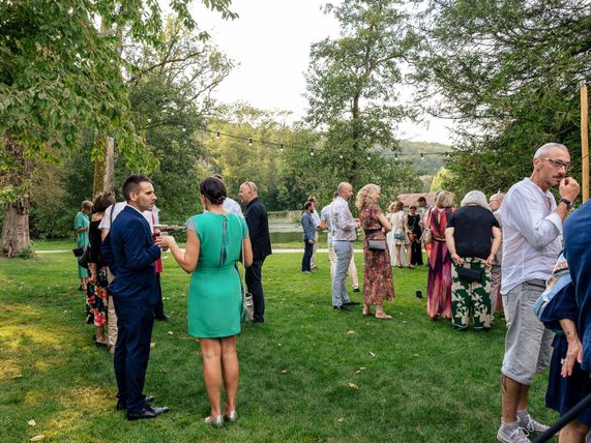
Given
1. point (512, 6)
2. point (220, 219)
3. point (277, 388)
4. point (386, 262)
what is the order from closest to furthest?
1. point (220, 219)
2. point (277, 388)
3. point (386, 262)
4. point (512, 6)

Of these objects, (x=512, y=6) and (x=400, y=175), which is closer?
(x=512, y=6)

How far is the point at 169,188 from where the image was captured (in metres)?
29.5

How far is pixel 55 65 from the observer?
19.7ft

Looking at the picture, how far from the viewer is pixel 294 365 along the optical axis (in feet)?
18.1

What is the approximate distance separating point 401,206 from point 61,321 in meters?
9.58

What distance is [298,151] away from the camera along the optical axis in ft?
109

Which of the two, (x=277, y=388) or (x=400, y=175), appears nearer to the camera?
(x=277, y=388)

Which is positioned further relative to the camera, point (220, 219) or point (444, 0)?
point (444, 0)

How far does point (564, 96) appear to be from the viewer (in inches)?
356

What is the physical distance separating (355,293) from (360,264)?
4.90 meters

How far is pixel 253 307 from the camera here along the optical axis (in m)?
7.39

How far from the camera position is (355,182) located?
30413 millimetres

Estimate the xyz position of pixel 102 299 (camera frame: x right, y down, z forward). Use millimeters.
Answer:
(-2573, 1044, 6183)

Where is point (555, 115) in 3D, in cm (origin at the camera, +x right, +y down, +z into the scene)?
(482, -197, 873)

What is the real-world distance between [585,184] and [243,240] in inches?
111

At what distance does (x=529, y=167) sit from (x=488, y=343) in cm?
482

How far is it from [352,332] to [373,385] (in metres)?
1.91

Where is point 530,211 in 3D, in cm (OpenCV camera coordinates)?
(175, -7, 351)

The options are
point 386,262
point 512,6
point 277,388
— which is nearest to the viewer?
point 277,388

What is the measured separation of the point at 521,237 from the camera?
3630 millimetres

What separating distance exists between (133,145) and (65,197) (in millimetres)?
29343

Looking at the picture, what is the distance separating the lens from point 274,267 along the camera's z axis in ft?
47.5
